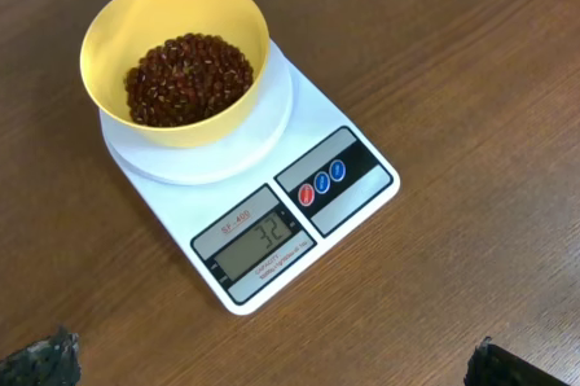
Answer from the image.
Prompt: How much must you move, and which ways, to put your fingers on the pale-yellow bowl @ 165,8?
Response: Left 80 mm, up 73 mm, forward 258 mm

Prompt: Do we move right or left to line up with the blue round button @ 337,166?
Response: Right

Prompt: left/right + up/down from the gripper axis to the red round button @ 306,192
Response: Right 19 mm, down 44 mm

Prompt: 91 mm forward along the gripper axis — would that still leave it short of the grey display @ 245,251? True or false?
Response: True

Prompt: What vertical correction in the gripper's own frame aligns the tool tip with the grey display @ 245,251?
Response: Down 76 mm

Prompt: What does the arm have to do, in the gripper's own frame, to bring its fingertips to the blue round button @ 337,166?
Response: Right 42 mm, down 30 mm, forward 216 mm

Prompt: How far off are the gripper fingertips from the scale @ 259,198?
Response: About 204 mm

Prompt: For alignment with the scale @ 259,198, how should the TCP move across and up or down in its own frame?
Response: Left 13 mm, down 47 mm

